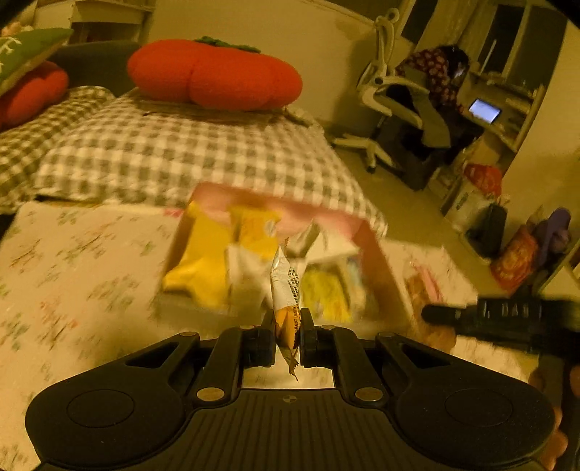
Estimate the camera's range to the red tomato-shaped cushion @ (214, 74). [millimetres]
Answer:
347 millimeters
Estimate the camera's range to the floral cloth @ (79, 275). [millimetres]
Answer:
219 millimeters
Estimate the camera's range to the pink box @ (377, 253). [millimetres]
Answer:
351 millimeters
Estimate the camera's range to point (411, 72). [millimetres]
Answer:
1389 millimeters
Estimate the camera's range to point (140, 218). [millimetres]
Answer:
307 millimeters
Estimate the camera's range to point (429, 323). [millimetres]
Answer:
187 millimeters
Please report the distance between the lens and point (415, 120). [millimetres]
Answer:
1421 millimeters
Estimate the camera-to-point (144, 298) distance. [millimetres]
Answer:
237 millimeters
